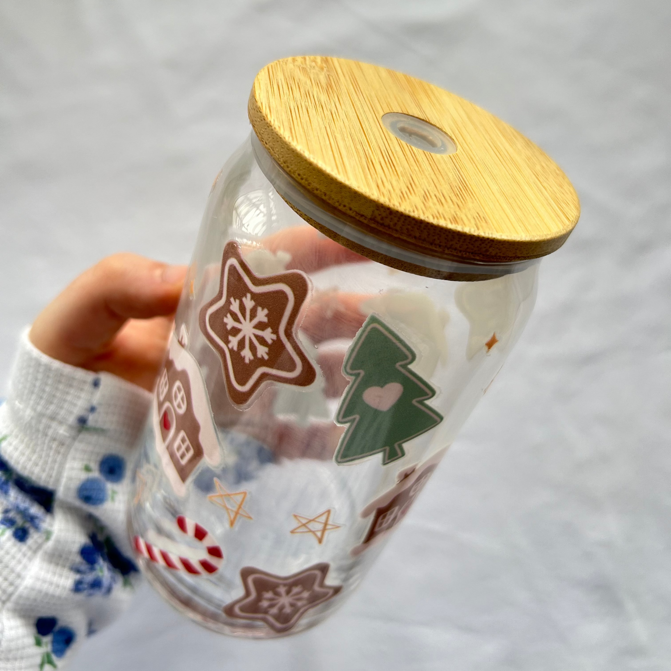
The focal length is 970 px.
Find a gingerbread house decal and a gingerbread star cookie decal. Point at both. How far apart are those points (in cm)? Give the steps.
Gingerbread house decal: at (183, 417), depth ≈ 22.7 cm
Gingerbread star cookie decal: at (256, 327), depth ≈ 19.9 cm
Offset in the image plane ≈ 2.8 cm
Depth offset = 22.7 − 19.9 = 2.8 cm
Total distance = √(offset in the image plane² + depth offset²) = √(2.8² + 2.8²) = 4.0 cm
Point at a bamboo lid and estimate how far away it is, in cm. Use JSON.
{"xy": [404, 177], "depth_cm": 18.2}
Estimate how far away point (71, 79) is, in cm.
32.4
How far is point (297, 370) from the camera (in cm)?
20.0
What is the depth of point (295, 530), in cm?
24.4
